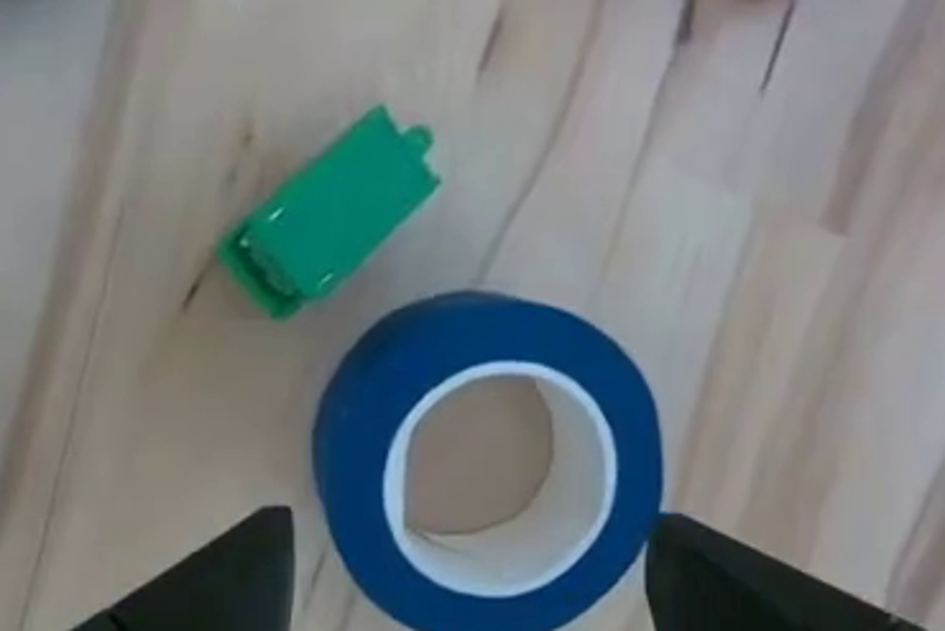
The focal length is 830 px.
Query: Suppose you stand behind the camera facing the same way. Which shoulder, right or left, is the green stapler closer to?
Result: left
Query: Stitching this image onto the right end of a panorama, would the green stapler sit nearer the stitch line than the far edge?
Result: yes
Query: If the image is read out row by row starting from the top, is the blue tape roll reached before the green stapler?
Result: no
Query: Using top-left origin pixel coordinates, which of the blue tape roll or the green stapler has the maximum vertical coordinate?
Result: the blue tape roll
